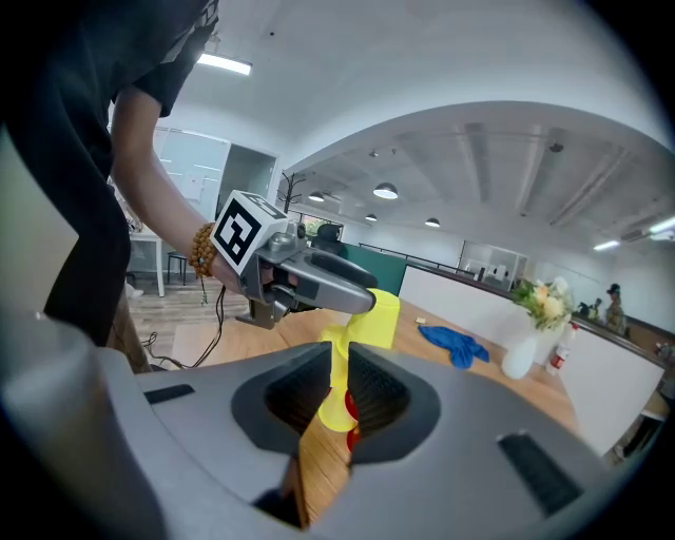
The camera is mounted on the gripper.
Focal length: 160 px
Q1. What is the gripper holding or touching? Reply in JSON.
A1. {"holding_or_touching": "yellow object"}

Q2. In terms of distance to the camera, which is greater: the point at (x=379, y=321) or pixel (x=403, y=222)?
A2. Pixel (x=403, y=222).

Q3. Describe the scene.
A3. A gripper reaches over a wooden table in a bright office, with a yellow object at its jaws. A person in dark clothes with a beaded bracelet holds another gripper, which has a black-and-white marker cube on it. A blue cloth, a white vase of flowers and a bottle are further back.

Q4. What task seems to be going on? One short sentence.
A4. A person seems to be handling a yellow object with two grippers.

